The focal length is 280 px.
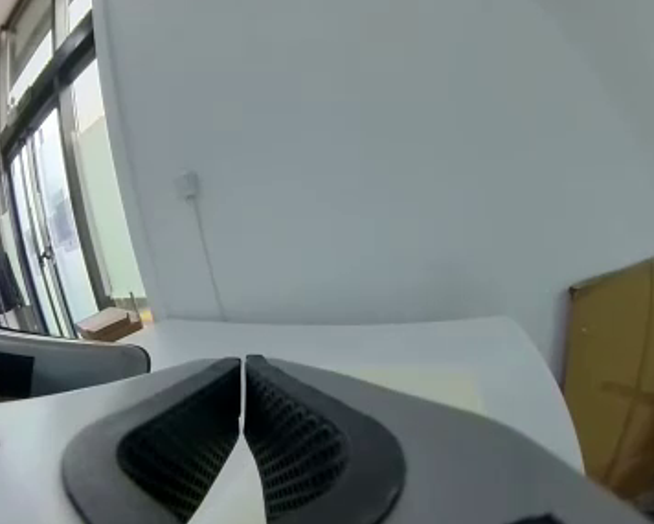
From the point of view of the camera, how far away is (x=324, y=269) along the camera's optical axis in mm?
798

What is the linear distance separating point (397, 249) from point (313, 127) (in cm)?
38.7

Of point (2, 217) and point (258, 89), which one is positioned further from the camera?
point (2, 217)

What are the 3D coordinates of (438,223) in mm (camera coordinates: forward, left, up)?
(701, -279, 90)

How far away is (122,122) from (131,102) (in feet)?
0.32

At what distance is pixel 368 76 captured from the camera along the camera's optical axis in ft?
2.07

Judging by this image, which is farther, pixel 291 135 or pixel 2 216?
pixel 2 216

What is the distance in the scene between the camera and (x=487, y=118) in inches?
24.01

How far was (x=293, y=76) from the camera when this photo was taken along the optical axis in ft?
2.17

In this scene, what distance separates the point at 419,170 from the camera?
2.219 ft

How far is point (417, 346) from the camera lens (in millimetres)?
565

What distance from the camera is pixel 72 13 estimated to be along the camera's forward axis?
1.01 meters

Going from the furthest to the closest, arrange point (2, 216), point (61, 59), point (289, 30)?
point (2, 216) > point (61, 59) > point (289, 30)

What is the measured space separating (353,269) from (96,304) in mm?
1792

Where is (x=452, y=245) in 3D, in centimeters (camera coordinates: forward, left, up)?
(70.8, -31.6, 3.5)

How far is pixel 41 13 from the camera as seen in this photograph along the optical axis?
41.26 inches

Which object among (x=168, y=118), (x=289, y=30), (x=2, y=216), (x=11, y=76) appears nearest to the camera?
(x=289, y=30)

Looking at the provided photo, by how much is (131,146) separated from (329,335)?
99.5cm

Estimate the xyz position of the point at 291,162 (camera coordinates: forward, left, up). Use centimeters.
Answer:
(73.5, 9.1, 27.3)

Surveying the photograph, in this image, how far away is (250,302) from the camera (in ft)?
2.91

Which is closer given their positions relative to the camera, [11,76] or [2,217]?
[11,76]

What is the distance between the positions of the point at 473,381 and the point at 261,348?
1.518 feet

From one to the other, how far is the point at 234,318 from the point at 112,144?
873mm
